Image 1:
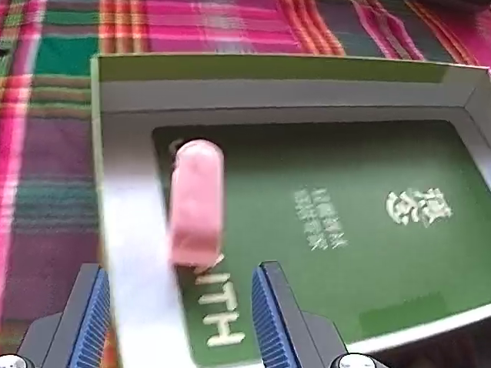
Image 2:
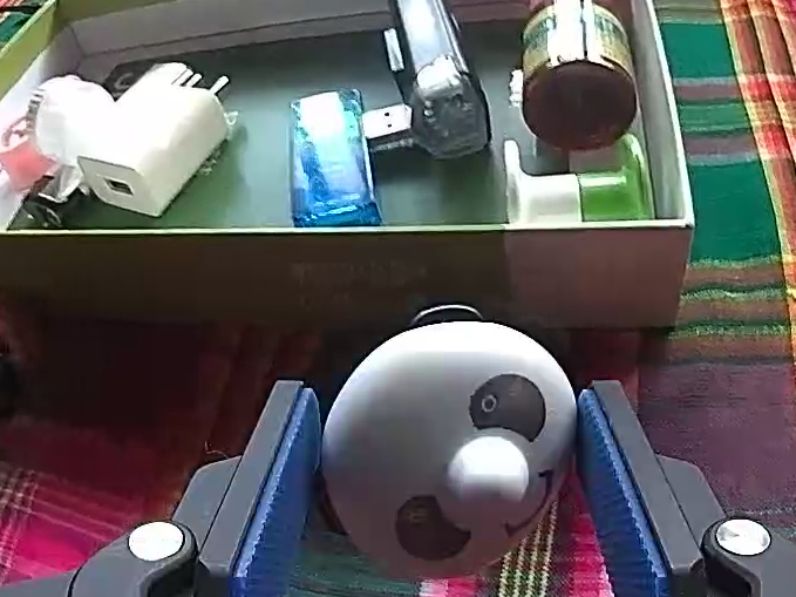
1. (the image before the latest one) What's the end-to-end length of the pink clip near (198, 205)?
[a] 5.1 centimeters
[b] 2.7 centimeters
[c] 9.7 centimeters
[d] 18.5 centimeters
[a]
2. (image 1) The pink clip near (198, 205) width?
2.1 centimeters
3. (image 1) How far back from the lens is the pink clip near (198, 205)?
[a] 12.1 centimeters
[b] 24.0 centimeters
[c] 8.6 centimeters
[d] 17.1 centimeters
[d]
